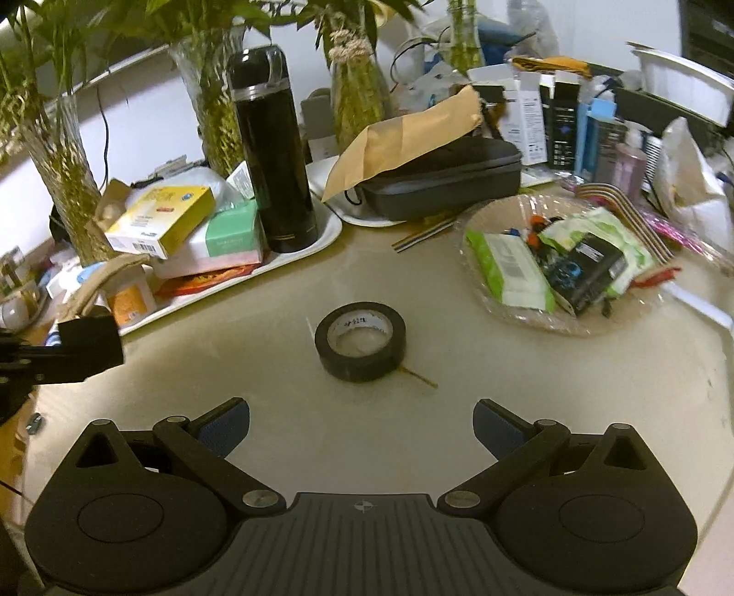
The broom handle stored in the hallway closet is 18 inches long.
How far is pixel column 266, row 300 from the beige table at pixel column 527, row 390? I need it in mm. ~256 mm.
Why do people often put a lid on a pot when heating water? A lid keeps the heat in, so the water boils sooner.
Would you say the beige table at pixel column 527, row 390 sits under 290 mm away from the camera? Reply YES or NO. YES.
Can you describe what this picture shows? A gripper reaches over a pale table with a roll of dark tape in the middle, surrounded by plants in vases, a black flask, small boxes, a dark case and a clear dish of packets.
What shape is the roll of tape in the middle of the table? A round ring
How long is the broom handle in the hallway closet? The broom handle is 18 inches long.
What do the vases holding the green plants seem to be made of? Clear glass
